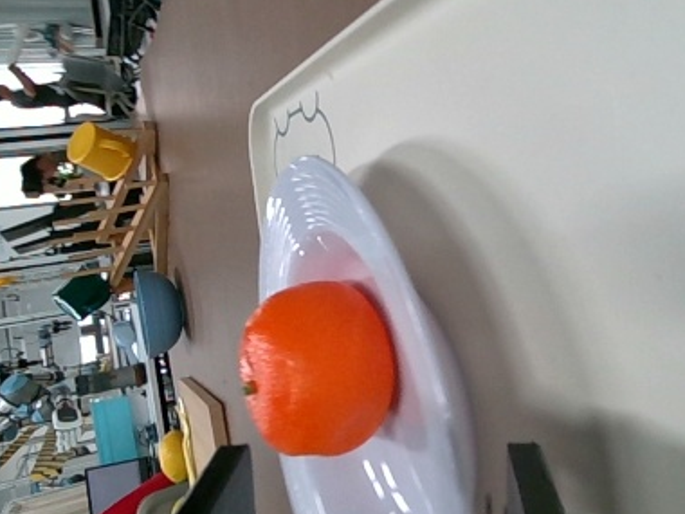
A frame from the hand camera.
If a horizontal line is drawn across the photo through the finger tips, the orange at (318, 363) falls above it.
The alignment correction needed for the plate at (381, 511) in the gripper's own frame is 1 centimetre to the left and 10 centimetres down.
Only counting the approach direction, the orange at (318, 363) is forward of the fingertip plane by 11 centimetres.
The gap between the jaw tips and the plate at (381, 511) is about 18 centimetres.
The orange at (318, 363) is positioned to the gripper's left.
